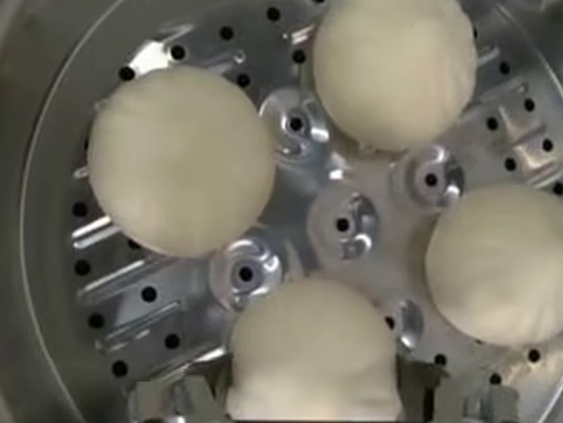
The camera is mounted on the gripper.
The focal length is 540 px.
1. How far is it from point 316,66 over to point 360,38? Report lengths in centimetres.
2.4
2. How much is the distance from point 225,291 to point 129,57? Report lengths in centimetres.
11.2
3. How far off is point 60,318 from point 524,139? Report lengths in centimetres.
22.8
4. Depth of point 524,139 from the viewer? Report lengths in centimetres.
26.3
